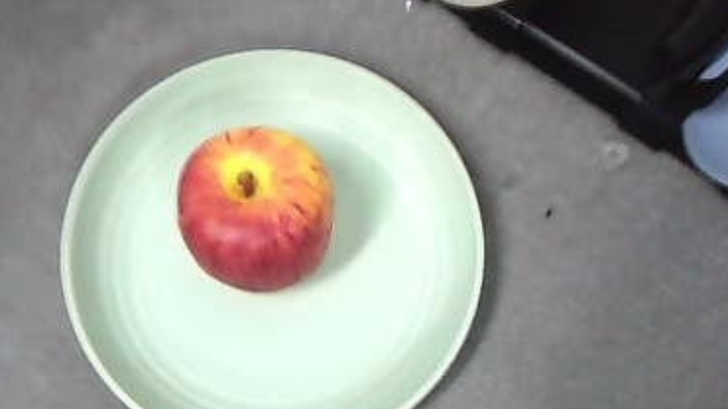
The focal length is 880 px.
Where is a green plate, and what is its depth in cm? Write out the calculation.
Pixel: (296, 372)
Endpoints: (61, 254), (483, 254)
Apparent size = 483 - 61 = 422 px
True size: about 19.9 cm
Distance = focal length * true size / apparent size = 880 * 19.9 / 422 = 41.5 cm
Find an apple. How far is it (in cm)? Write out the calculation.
Pixel: (256, 189)
Endpoints: (255, 126), (255, 290)
Apparent size = 290 - 126 = 164 px
True size: about 7.2 cm
Distance = focal length * true size / apparent size = 880 * 7.2 / 164 = 38.6 cm
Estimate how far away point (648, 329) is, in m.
0.424
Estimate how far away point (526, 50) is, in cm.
44.7
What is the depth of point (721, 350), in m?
0.419
